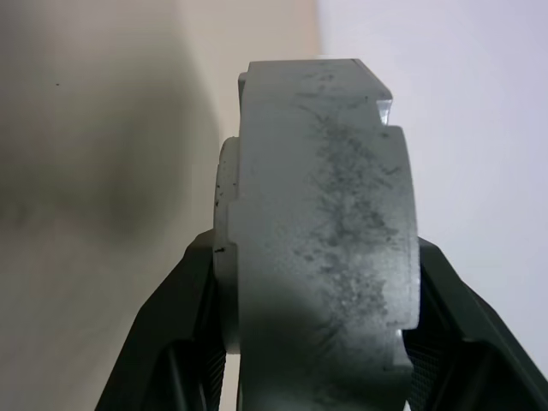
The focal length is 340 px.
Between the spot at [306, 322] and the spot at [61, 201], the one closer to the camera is the spot at [306, 322].
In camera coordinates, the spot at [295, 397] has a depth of six centimetres.
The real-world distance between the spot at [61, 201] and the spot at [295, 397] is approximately eight centimetres.
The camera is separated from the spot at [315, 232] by six centimetres.
